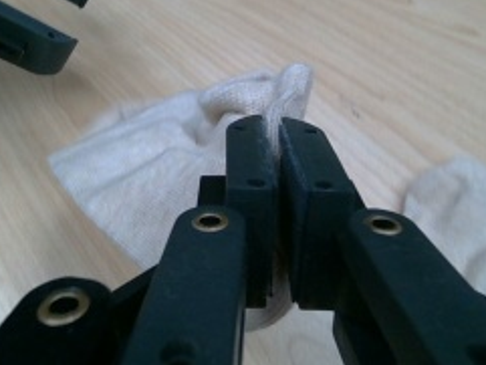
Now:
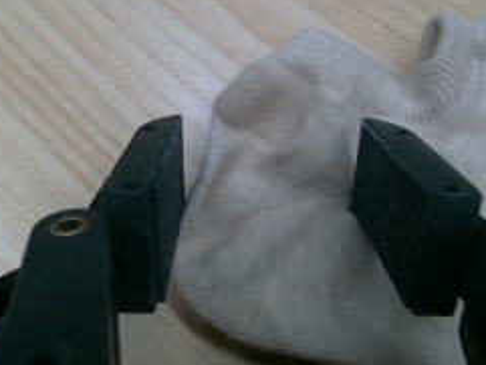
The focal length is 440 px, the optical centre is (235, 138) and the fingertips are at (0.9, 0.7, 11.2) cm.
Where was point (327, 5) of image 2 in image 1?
[468, 143]
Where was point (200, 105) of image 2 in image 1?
[389, 192]
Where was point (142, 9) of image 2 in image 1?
[354, 136]
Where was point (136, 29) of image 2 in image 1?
[353, 149]
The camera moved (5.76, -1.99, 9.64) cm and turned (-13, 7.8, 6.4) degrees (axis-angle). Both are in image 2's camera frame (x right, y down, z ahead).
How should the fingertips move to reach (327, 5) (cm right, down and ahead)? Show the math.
Same point in image 1: (468, 143)
Lens distortion: small
With the camera's turn undone = (468, 143) rotated by (13, -7.8, -6.4) degrees = (395, 22)
Shift in x = 395 − 327 = 68 px
Pixels from centre = 395 − 235 = 160 px
Depth = (focal length × move right − pixels from centre × move ahead) / shift = (440 × 5.76 − 160 × 9.64) / 68 = (2534.4 − 1542.4) / 68 = 992 / 68 = 14.6 cm
Right of the camera = (x − centre x) × depth / focal length = (327 − 235) × 14.6 / 440 = 3.1 cm
Down from the camera = (y − centre y) × depth / focal length = (5 − 138) × 14.6 / 440 = -4.4 cm
From the fingertips = (right, down, depth) − fingertips = (3.1, -4.4, 14.6) − (0.9, 0.7, 11.2) = (2.2, -5.1, 3.4) cm
Would closing now pinch that exact spot? no
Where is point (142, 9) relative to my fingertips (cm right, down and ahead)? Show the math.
Same point in image 1: (354, 136)
Lens distortion: small
With the camera's turn undone = (354, 136) rotated by (13, -7.8, -6.4) degrees = (288, 26)
Shift in x = 288 − 142 = 146 px
Pixels from centre = 288 − 235 = 53 px
Depth = (focal length × move right − pixels from centre × move ahead) / shift = (440 × 5.76 − 53 × 9.64) / 146 = (2534.4 − 510.92) / 146 = 2023.48 / 146 = 13.9 cm
Right of the camera = (x − centre x) × depth / focal length = (142 − 235) × 13.9 / 440 = -2.9 cm
Down from the camera = (y − centre y) × depth / focal length = (9 − 138) × 13.9 / 440 = -4.1 cm
From the fingertips = (right, down, depth) − fingertips = (-2.9, -4.1, 13.9) − (0.9, 0.7, 11.2) = (-3.8, -4.8, 2.7) cm
Would closing now pinch that exact spot? no
